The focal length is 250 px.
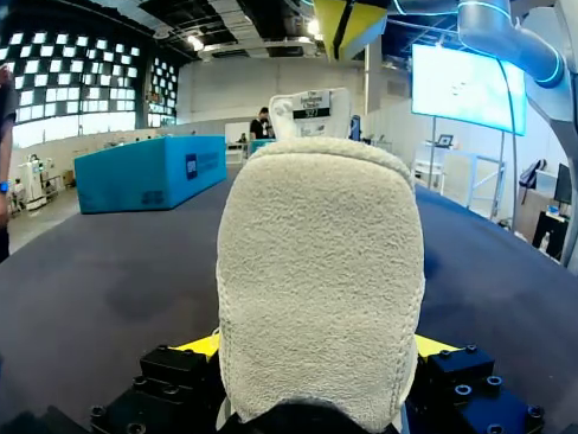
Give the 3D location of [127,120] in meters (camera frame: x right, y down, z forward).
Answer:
(-4.387, -2.652, 5.345)

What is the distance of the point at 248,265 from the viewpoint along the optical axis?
72 millimetres

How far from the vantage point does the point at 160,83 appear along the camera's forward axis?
573.0 centimetres

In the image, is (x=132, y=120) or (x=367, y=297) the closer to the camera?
(x=367, y=297)

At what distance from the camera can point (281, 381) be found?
62mm

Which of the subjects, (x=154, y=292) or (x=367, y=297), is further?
(x=154, y=292)

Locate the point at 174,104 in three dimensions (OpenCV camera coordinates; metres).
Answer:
(-3.561, -3.456, 6.580)

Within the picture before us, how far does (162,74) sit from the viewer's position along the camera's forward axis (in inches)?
224.47

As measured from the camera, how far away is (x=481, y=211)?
259.4cm

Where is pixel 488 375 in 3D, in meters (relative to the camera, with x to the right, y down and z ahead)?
(0.068, 0.054, 0.052)

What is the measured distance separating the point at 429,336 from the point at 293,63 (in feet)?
24.910

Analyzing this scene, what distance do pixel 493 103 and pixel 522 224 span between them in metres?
1.456

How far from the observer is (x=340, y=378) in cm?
6.0

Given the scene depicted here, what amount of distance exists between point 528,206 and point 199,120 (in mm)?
7681

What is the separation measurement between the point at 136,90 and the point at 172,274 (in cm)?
740.2

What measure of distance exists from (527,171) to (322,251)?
328.6cm

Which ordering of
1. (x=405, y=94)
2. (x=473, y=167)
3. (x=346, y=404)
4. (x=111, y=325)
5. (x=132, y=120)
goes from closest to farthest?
1. (x=346, y=404)
2. (x=111, y=325)
3. (x=473, y=167)
4. (x=405, y=94)
5. (x=132, y=120)

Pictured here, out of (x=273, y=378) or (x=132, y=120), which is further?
(x=132, y=120)

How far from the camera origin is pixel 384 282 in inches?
2.55

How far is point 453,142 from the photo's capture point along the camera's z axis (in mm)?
3082

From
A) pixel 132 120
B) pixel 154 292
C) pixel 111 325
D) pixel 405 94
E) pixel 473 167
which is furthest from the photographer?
pixel 132 120

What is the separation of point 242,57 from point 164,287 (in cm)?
780.1

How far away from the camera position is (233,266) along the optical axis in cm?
7.3
